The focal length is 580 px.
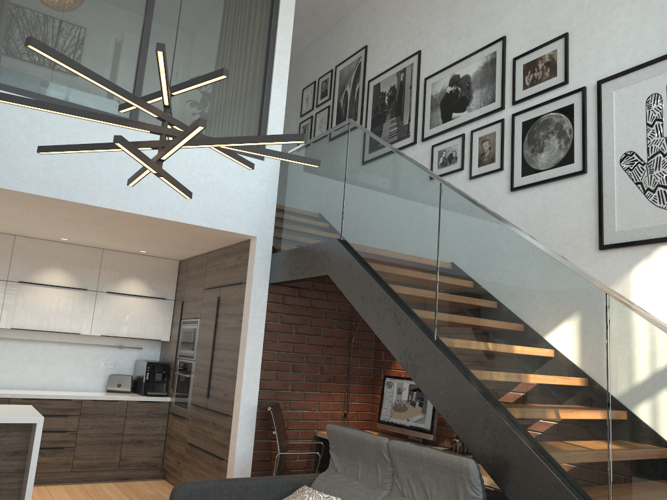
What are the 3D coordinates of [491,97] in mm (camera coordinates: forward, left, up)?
(4828, -1320, 1271)

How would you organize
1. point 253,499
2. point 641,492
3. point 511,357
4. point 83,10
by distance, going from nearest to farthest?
point 641,492 < point 511,357 < point 253,499 < point 83,10

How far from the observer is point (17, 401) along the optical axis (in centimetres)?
551

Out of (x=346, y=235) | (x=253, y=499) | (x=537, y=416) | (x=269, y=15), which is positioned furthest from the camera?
(x=269, y=15)

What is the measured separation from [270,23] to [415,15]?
1.54m

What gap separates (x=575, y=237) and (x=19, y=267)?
5232 mm

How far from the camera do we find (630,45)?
12.6 ft

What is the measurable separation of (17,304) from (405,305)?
4.30 meters

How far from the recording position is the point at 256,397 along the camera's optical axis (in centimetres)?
491

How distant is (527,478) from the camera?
2591 mm

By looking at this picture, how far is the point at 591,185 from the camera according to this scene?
392 centimetres

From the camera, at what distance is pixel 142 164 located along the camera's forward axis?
1.92 meters

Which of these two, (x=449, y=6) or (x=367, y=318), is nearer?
(x=367, y=318)

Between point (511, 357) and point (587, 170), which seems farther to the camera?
point (587, 170)

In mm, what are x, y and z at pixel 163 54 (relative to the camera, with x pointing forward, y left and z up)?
(1693, 499, 574)

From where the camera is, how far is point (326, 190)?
4604 mm

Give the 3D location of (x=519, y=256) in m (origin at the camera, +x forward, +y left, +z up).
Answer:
(2.88, -0.93, -0.03)

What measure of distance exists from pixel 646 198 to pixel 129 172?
145 inches

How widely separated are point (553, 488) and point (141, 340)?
211 inches

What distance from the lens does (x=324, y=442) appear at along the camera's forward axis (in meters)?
5.19

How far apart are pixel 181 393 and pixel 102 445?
128 cm

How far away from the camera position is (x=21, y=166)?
4.13m

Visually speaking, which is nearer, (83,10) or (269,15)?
(83,10)
